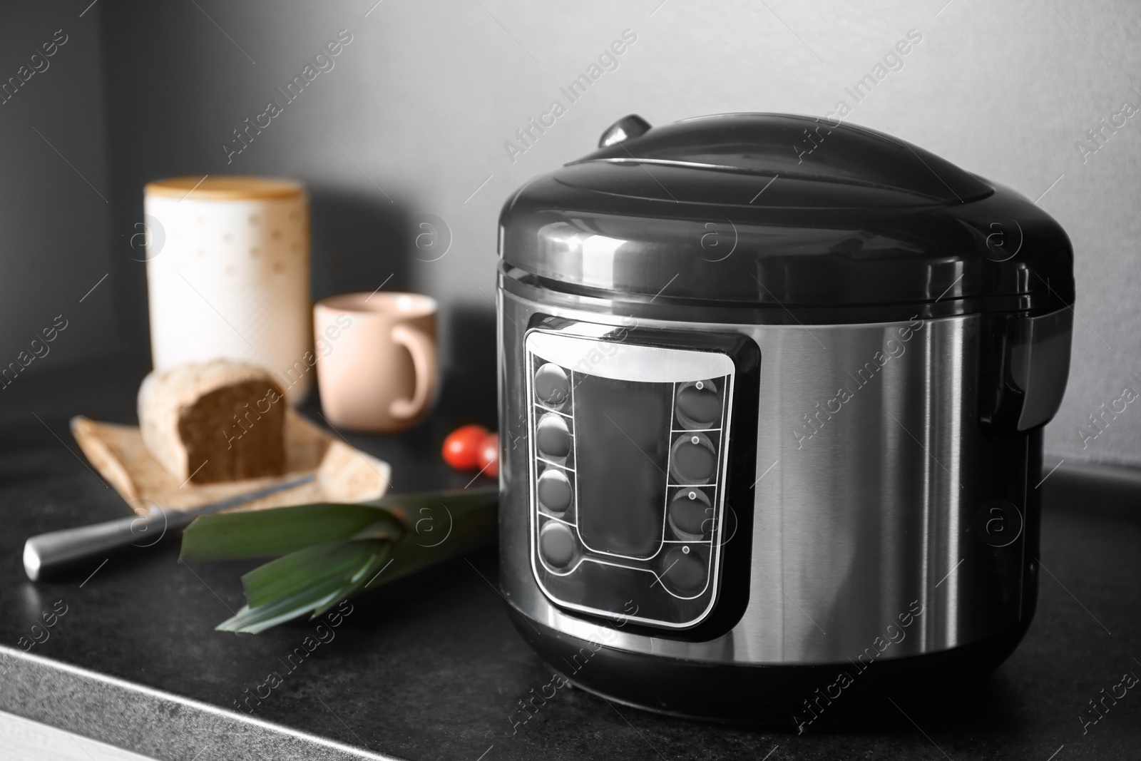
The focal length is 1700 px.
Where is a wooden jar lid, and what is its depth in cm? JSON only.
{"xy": [225, 188], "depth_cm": 131.8}
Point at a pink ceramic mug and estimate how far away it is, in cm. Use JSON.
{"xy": [376, 359], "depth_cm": 127.3}
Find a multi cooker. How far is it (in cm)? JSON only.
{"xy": [771, 411], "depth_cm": 79.2}
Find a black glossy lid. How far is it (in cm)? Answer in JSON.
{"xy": [783, 219], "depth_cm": 78.2}
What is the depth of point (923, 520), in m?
0.808
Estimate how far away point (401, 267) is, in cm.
137.4
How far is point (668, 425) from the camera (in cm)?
80.1
